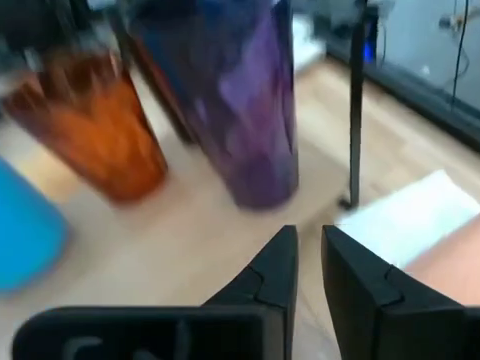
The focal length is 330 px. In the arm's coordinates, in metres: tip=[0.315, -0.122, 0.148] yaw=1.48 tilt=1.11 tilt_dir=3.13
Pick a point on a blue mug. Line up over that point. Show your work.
Blue mug: at (5, 220)
Where the gripper would land: (331, 346)
Offset right in the picture: about -0.217 m
Offset up in the picture: about 0.072 m
Picture right, in the arm's axes = (cos(yaw), sin(yaw)) = (cos(1.48), sin(1.48)) = (0.091, 0.996)
Picture up, in the arm's axes = (-sin(yaw), cos(yaw)) = (-0.996, 0.091)
Move = offset right * picture right + offset up * picture up = -0.217 * (0.091, 0.996) + 0.072 * (-0.996, 0.091) = (-0.091, -0.210) m
Target = tip + move = (0.315, -0.122) + (-0.091, -0.210) = (0.224, -0.332) m
Length of the move = sqrt((-0.091)^2 + (-0.210)^2) = 0.229 m
Lined up before moving (within 0.02 m)? 0.229 >= 0.02, so no
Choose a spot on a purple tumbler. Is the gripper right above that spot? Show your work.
Purple tumbler: at (245, 100)
Where the gripper would land: (331, 346)
Offset right in the picture: about -0.035 m
Offset up in the picture: about 0.103 m
Picture right, in the arm's axes = (cos(yaw), sin(yaw)) = (cos(1.48), sin(1.48)) = (0.091, 0.996)
Picture up, in the arm's axes = (-sin(yaw), cos(yaw)) = (-0.996, 0.091)
Move = offset right * picture right + offset up * picture up = -0.035 * (0.091, 0.996) + 0.103 * (-0.996, 0.091) = (-0.106, -0.025) m
Target = tip + move = (0.315, -0.122) + (-0.106, -0.025) = (0.209, -0.147) m
Length of the move = sqrt((-0.106)^2 + (-0.025)^2) = 0.109 m
Lined up (within 0.02 m)? 0.109 >= 0.02, so no
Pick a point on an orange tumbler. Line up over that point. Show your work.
Orange tumbler: at (95, 130)
Where the gripper would land: (331, 346)
Offset right in the picture: about -0.154 m
Offset up in the picture: about 0.127 m
Picture right, in the arm's axes = (cos(yaw), sin(yaw)) = (cos(1.48), sin(1.48)) = (0.091, 0.996)
Picture up, in the arm's axes = (-sin(yaw), cos(yaw)) = (-0.996, 0.091)
Move = offset right * picture right + offset up * picture up = -0.154 * (0.091, 0.996) + 0.127 * (-0.996, 0.091) = (-0.141, -0.142) m
Target = tip + move = (0.315, -0.122) + (-0.141, -0.142) = (0.174, -0.264) m
Length of the move = sqrt((-0.141)^2 + (-0.142)^2) = 0.200 m
Lined up before moving (within 0.02 m)? 0.200 >= 0.02, so no
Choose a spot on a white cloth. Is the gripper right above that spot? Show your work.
White cloth: at (405, 215)
Where the gripper would land: (331, 346)
Offset right in the picture: about 0.077 m
Offset up in the picture: about 0.118 m
Picture right, in the arm's axes = (cos(yaw), sin(yaw)) = (cos(1.48), sin(1.48)) = (0.091, 0.996)
Picture up, in the arm's axes = (-sin(yaw), cos(yaw)) = (-0.996, 0.091)
Move = offset right * picture right + offset up * picture up = 0.077 * (0.091, 0.996) + 0.118 * (-0.996, 0.091) = (-0.111, 0.087) m
Target = tip + move = (0.315, -0.122) + (-0.111, 0.087) = (0.204, -0.035) m
Length of the move = sqrt((-0.111)^2 + 0.087^2) = 0.141 m
Lined up (within 0.02 m)? 0.141 >= 0.02, so no
